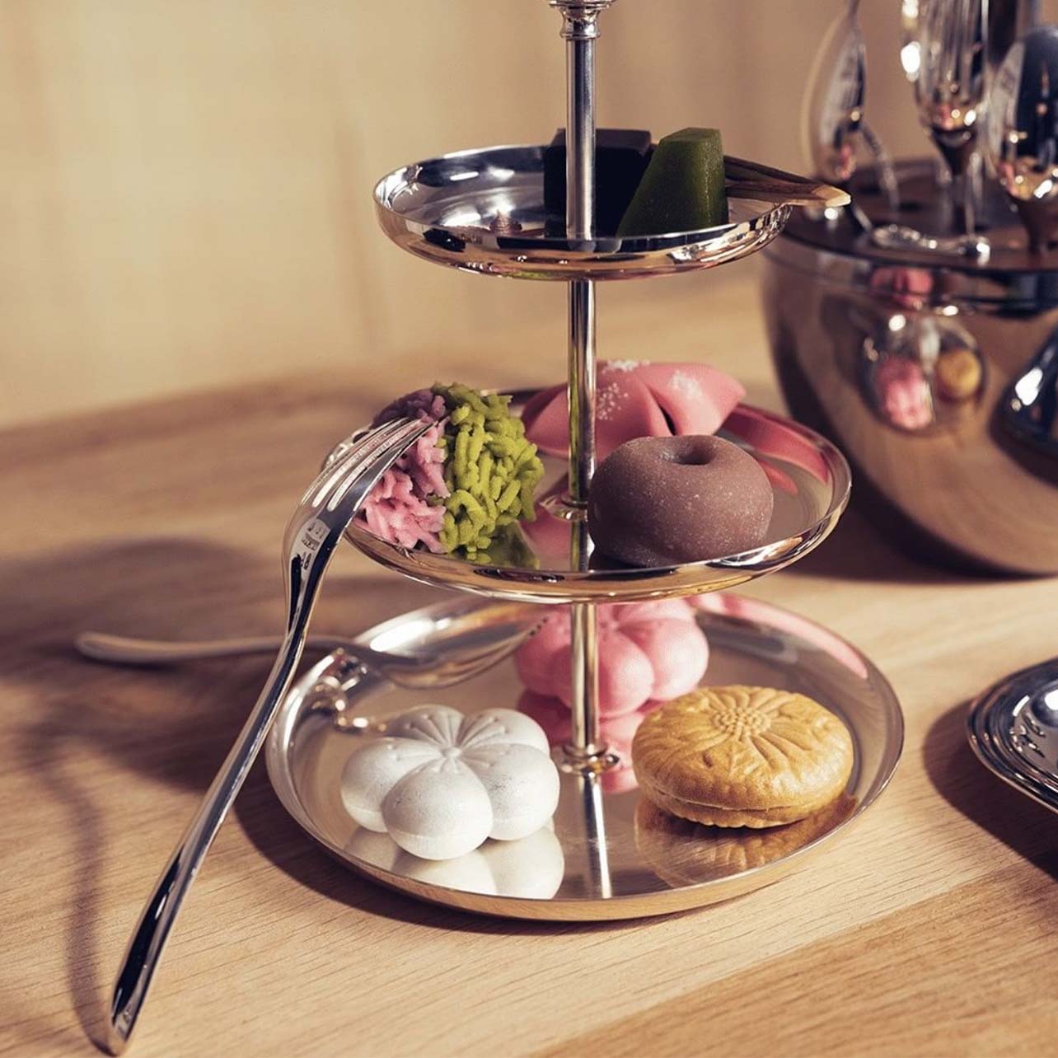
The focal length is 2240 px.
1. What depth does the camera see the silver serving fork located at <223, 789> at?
19.2 inches
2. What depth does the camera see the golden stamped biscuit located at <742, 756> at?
21.0 inches
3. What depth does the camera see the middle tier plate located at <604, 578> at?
19.8 inches
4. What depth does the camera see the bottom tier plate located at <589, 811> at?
21.8 inches
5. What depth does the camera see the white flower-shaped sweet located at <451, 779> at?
20.8 inches
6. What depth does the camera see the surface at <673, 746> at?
21.4 inches
